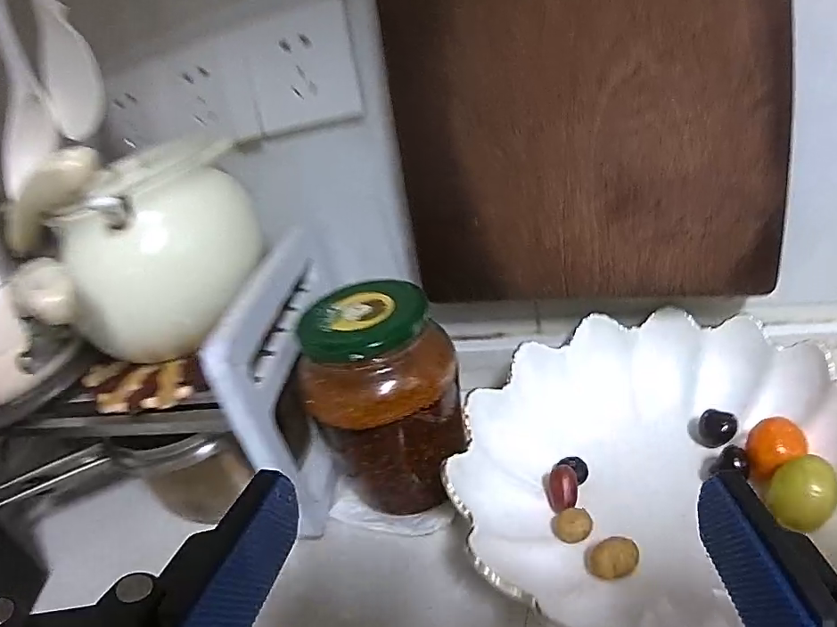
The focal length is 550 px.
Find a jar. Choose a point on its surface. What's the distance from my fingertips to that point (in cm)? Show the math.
Where the fingertips would meet: at (496, 467), depth ≈ 13.1 cm
Jar: at (377, 373), depth ≈ 30.2 cm
Ahead = object depth - fingertip depth = 30.2 - 13.1 = 17.1 cm
Right of the fingertips ≈ -6.7 cm
Down from the fingertips ≈ -0.8 cm
Straight-line distance = sqrt(ahead^2 + right^2 + down^2) = sqrt(17.1^2 + (-6.7)^2 + (-0.8)^2) = 18.4 cm
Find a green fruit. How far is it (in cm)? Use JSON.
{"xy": [803, 493], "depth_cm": 27.5}
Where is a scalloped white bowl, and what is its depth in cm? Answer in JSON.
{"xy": [615, 397], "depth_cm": 40.5}
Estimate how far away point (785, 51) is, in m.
0.281
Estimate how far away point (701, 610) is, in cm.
26.3
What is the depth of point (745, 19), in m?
0.276
